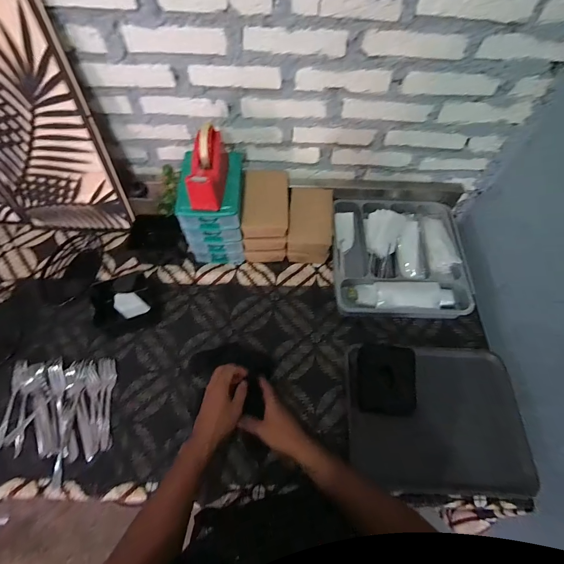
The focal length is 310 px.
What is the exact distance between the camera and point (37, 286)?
0.79 m

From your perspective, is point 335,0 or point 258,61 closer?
point 335,0

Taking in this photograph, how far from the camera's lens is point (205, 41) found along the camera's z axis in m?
0.59

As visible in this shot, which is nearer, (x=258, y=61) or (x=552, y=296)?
(x=258, y=61)

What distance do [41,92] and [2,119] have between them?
5.39 inches

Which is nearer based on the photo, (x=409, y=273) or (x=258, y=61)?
(x=258, y=61)

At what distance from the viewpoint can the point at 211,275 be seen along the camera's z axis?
83.5 centimetres

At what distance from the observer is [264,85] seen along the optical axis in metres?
0.66

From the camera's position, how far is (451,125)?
2.404 ft

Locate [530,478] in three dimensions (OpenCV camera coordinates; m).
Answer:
(0.502, 0.397, 0.632)

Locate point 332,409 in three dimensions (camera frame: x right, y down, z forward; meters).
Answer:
(0.111, 0.277, 0.679)

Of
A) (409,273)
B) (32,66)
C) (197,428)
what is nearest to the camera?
(197,428)

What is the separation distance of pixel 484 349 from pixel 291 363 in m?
0.46

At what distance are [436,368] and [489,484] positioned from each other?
0.772 feet

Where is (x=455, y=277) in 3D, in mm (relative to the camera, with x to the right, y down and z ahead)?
(440, -11, 793)

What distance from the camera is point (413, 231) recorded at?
824mm

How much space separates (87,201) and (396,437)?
944 millimetres

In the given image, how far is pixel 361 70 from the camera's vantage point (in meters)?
0.64

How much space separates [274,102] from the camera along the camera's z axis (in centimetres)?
68.8

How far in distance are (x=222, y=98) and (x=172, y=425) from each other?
0.71 meters

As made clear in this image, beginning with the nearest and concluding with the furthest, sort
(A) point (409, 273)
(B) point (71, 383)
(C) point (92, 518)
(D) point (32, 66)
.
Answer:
(D) point (32, 66), (B) point (71, 383), (A) point (409, 273), (C) point (92, 518)

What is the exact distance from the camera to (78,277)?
857mm

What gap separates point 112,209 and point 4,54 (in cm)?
35.7
